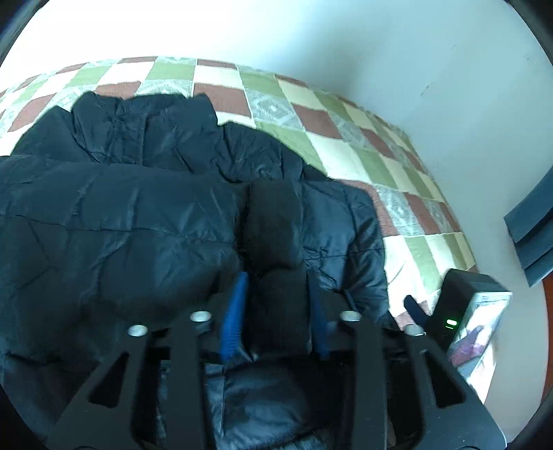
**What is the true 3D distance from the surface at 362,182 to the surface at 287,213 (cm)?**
Close to 16.8 centimetres.

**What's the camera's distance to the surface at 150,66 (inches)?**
Maybe 10.8 inches.

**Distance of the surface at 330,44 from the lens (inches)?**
It's 15.0 inches away.

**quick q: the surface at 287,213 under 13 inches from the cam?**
yes

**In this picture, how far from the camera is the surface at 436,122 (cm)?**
Roughly 55.2 centimetres from the viewpoint.

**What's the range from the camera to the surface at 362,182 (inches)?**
10.5 inches, roughly.

